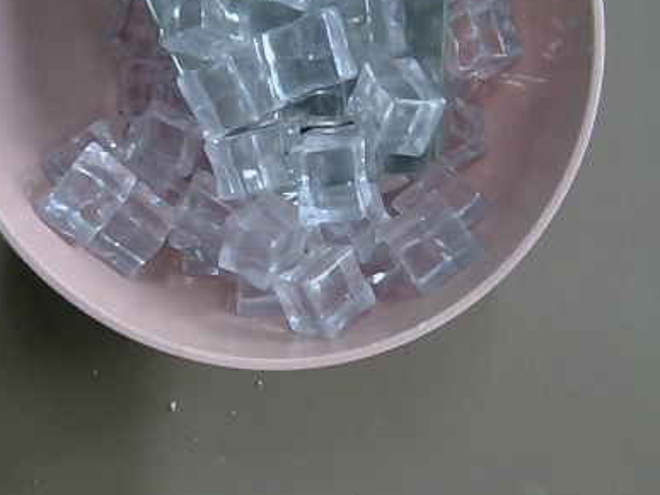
Q: What's the distance from my viewpoint to the ice bowl @ column 265, row 110?
1. 25 centimetres 2. 46 centimetres 3. 13 centimetres 4. 86 centimetres
A: 1
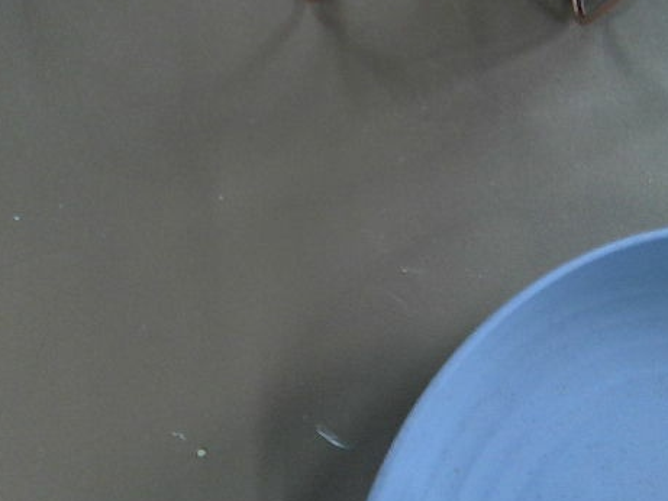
Q: What's the distance from my viewpoint to the blue plate @ column 628, row 435?
1. 6 centimetres 2. 11 centimetres 3. 20 centimetres 4. 3 centimetres
A: 3
